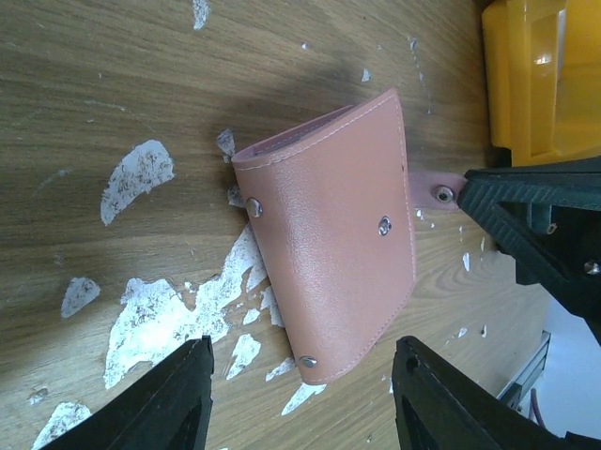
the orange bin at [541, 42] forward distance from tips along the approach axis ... 16.5 cm
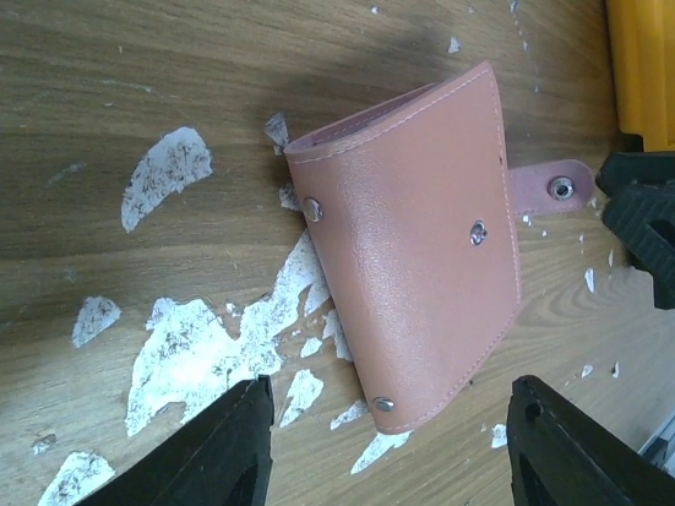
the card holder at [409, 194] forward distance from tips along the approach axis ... 5.6 cm
